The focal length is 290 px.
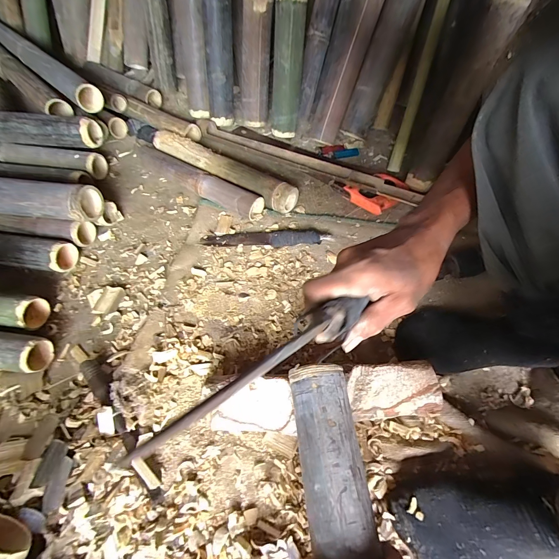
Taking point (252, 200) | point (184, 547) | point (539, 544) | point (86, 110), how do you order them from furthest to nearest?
point (86, 110) → point (252, 200) → point (184, 547) → point (539, 544)

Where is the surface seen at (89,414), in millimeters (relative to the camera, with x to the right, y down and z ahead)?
(-295, 210, 449)

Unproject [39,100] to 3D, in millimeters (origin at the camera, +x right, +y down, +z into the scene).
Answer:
(-593, -442, 714)

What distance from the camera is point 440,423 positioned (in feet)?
1.372

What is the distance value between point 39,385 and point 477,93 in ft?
3.008

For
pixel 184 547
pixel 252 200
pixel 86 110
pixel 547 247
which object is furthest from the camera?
pixel 86 110

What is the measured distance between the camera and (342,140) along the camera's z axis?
2.625 feet

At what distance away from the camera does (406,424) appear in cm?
42.2

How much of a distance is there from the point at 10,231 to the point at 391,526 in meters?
0.853

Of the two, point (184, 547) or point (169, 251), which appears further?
point (169, 251)

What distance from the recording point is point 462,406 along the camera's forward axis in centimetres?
43.5

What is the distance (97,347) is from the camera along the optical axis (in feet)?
1.687

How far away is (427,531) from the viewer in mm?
346

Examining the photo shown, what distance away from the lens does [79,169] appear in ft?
2.241

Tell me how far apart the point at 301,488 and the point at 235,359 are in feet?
0.674

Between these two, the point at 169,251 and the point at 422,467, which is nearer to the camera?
the point at 422,467

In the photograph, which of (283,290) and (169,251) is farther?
(169,251)

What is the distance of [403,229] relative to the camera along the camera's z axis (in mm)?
292

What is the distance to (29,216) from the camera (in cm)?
59.0

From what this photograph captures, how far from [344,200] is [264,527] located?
24.27 inches

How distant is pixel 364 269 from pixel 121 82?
3.524ft

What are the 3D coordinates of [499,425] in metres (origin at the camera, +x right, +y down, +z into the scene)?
(0.310, 0.206, 0.407)

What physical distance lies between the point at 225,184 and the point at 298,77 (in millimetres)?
339
